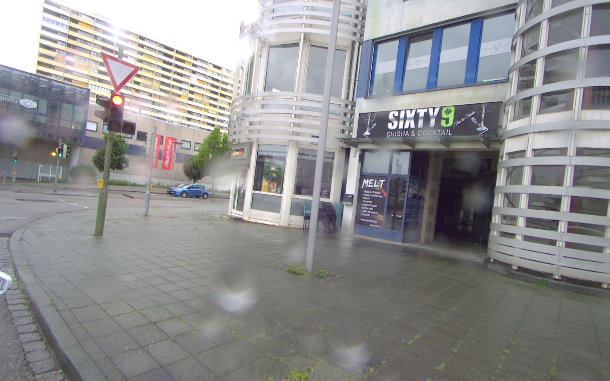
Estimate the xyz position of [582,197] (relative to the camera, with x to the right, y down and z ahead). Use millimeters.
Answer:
(5284, -39, 6006)

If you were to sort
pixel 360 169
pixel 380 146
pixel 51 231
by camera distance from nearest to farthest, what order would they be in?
pixel 51 231
pixel 380 146
pixel 360 169

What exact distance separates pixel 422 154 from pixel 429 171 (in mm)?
1008

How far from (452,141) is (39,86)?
47.4m

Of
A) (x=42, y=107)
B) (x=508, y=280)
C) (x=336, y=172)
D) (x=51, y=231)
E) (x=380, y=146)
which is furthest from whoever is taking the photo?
(x=42, y=107)

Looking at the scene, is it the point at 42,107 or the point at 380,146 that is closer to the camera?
the point at 380,146

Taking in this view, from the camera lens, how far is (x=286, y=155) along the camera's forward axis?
41.2 ft

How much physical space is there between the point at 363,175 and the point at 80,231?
8738 mm

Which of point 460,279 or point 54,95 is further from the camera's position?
point 54,95

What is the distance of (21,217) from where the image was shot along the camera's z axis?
8.89m

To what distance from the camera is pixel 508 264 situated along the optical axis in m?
7.04

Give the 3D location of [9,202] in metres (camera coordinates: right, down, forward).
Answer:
(-11.77, 0.12, 12.41)

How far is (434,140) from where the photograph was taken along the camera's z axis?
9881 mm

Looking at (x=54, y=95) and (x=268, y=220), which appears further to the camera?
(x=54, y=95)

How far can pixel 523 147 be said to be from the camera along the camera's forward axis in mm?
6881

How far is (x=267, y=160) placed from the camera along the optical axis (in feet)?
60.8

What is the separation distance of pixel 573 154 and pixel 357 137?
6411 millimetres

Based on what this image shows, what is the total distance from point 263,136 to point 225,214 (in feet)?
18.6

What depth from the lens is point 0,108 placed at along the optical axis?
116 ft

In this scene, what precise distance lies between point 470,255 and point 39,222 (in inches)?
485

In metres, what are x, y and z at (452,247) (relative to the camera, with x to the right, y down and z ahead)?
(5.27, 1.68, 11.29)

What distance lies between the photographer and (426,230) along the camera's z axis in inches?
467

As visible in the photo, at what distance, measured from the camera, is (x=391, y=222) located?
35.1 feet
